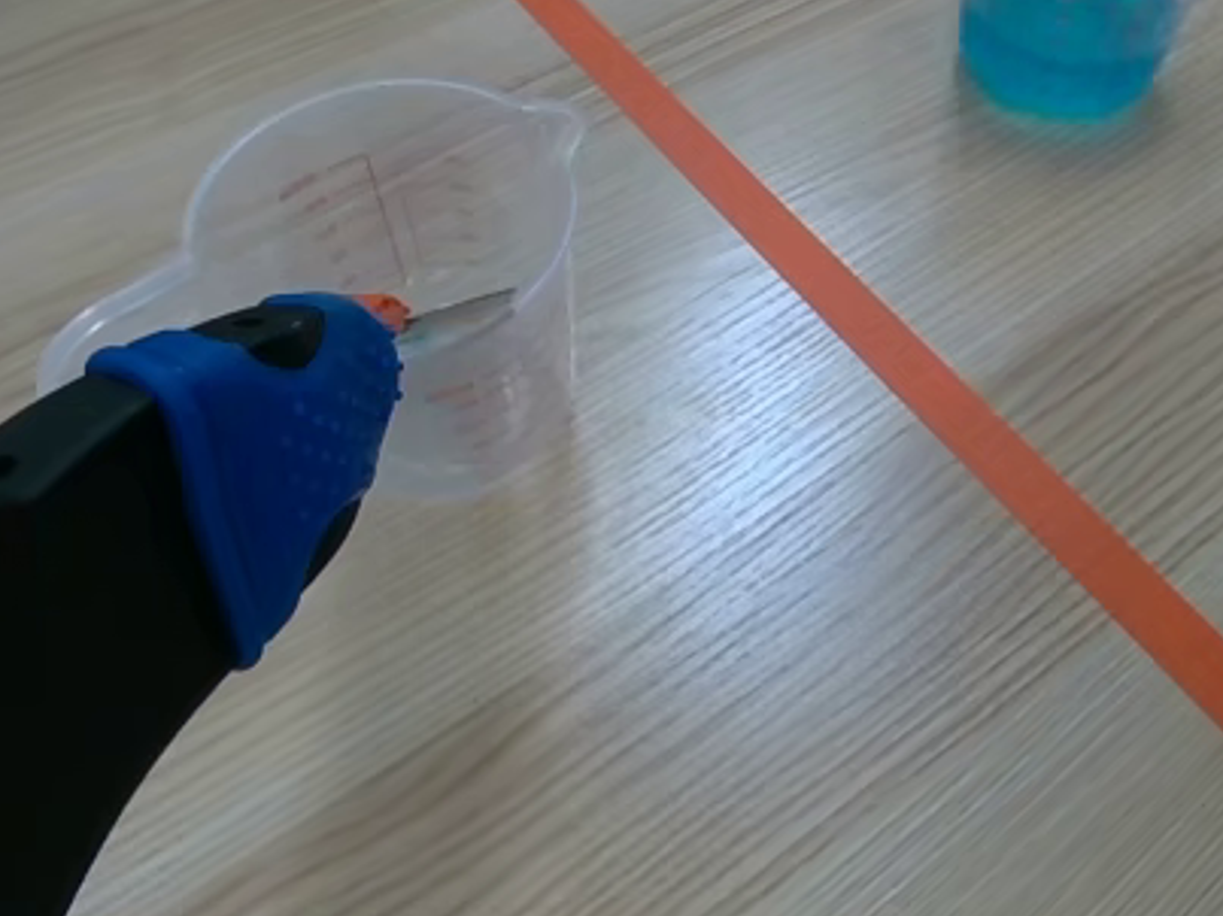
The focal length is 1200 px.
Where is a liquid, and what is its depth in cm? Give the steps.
Position in the image: (1063, 19)
Opposite edges: (964, 7), (1166, 52)
Size in pixels = sqrt((1166 - 964)**2 + (52 - 7)**2) = 207 px
True size ~ 7.4 cm
Depth = focal length * true size / size in pixels = 1200 * 7.4 / 207 = 42.9 cm
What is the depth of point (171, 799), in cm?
28.0
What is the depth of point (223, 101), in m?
0.427
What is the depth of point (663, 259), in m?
0.391
